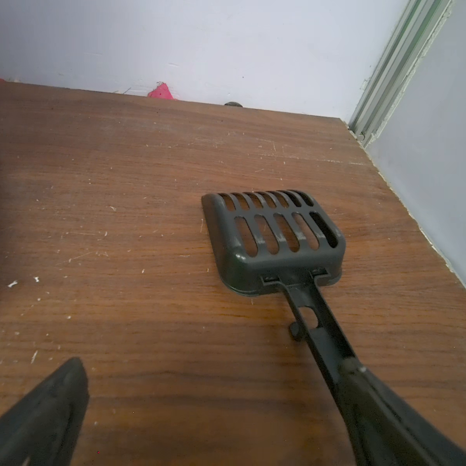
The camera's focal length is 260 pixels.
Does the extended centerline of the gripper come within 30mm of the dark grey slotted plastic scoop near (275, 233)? Nope.
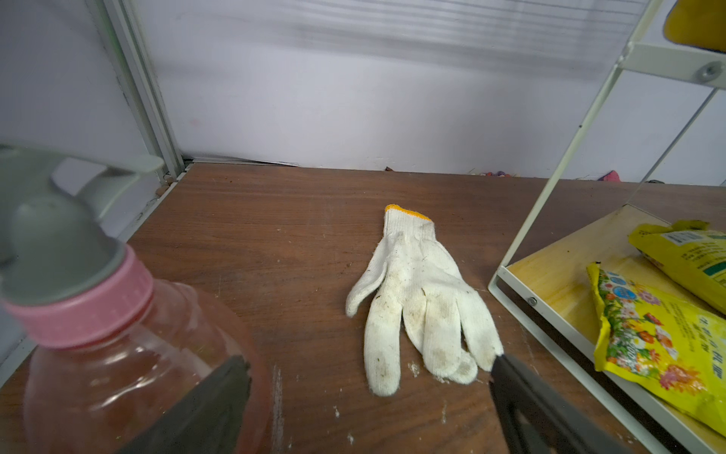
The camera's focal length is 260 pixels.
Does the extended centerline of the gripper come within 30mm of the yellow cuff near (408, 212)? Nope.
